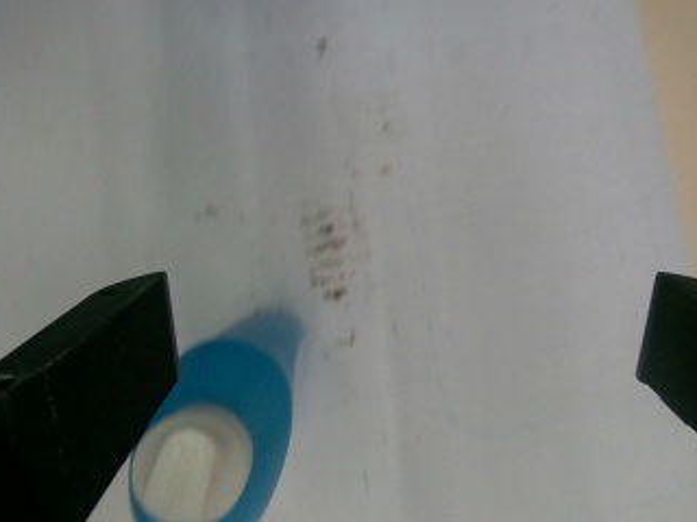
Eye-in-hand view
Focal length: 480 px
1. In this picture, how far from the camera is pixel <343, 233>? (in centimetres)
33.4 cm from the camera.
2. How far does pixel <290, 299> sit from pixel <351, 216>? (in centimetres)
Close to 7.2 cm.
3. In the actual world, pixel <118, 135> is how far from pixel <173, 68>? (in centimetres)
Close to 6.1 cm.
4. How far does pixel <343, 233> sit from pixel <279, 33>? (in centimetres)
They're about 15.2 cm apart.
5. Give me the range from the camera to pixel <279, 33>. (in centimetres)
Somewhere near 34.1 cm.
